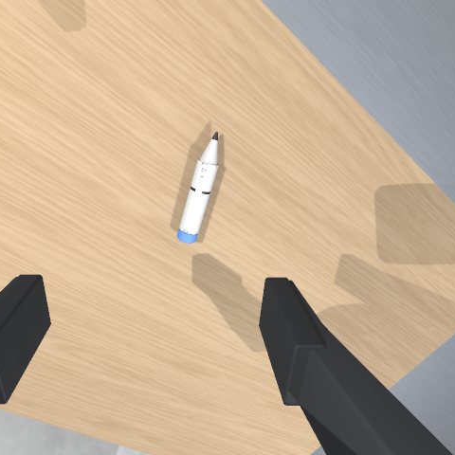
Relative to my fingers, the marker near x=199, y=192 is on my right.
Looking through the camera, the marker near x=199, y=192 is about 23.1 cm away.
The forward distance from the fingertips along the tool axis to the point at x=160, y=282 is 13.1 cm.
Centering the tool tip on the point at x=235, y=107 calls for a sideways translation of 4.8 cm right.
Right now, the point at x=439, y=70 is 26.8 cm from the gripper tips.
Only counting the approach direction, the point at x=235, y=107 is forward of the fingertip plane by 13.6 cm.
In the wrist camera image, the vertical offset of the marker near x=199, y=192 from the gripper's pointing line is 0.8 cm up.
